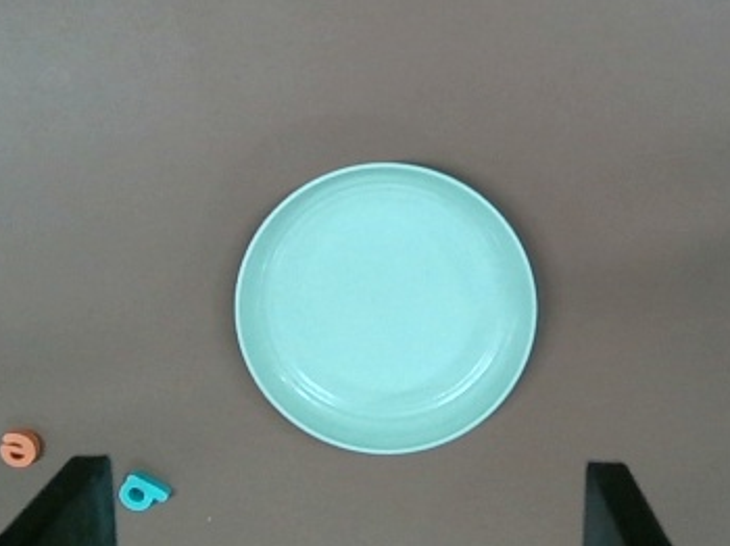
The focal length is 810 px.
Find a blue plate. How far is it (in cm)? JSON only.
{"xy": [384, 307], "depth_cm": 55.1}
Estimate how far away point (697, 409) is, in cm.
56.4
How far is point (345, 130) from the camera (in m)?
0.54
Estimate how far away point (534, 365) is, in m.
0.56
